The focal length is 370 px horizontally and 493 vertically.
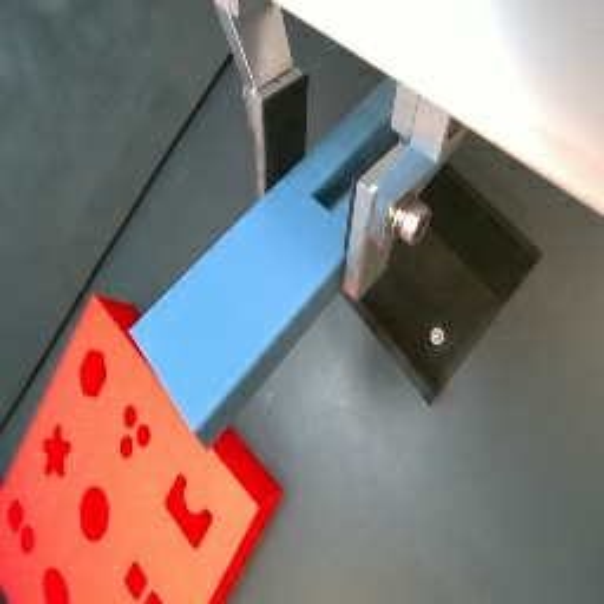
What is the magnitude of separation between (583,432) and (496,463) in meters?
0.058

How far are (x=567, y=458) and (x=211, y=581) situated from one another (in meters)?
0.269

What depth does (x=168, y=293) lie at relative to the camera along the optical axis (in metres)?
0.144

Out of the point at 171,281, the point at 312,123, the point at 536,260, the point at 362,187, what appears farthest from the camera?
the point at 171,281

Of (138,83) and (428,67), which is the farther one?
(138,83)

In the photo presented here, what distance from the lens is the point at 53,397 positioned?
365mm

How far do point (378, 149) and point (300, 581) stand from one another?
26.9 cm

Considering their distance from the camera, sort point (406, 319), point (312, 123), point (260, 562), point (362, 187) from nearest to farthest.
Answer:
point (362, 187)
point (406, 319)
point (260, 562)
point (312, 123)

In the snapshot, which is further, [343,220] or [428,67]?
[343,220]

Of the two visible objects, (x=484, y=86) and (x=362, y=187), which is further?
(x=362, y=187)

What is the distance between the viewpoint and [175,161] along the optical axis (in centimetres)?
40.8

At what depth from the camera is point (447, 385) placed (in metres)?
0.287

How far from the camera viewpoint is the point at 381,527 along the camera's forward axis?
0.293m

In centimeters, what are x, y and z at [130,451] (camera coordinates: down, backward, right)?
(10.1, -33.6, -15.0)

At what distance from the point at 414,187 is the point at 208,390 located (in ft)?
0.277

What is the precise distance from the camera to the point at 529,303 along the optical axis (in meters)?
0.274

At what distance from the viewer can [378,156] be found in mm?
180

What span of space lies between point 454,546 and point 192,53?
1.362 feet

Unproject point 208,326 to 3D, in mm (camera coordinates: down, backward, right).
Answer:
(6, -134, -31)

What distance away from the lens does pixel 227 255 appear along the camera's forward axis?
0.146 m

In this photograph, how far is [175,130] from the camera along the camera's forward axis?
40.2 centimetres

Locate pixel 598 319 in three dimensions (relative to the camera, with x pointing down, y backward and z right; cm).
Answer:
(0.8, -25.8, 21.4)

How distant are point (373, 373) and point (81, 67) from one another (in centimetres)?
35.6
